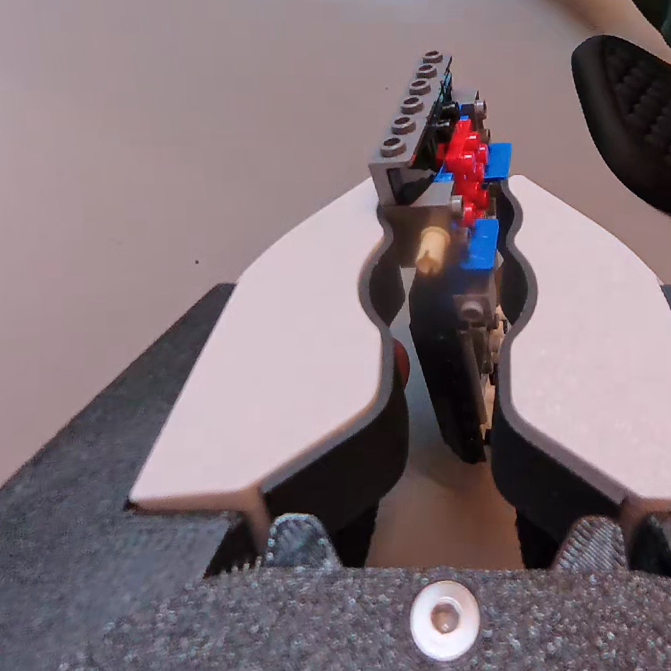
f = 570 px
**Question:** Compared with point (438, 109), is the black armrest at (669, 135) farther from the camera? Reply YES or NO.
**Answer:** YES

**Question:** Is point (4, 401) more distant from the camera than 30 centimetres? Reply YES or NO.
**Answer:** NO

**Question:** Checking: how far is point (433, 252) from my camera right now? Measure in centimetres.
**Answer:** Roughly 10.4 centimetres.

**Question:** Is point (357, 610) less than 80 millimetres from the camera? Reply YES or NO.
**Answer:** YES

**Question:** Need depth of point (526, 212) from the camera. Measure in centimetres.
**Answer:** 10.3 centimetres from the camera.

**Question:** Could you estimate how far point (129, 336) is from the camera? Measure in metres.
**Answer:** Roughly 0.159 metres.

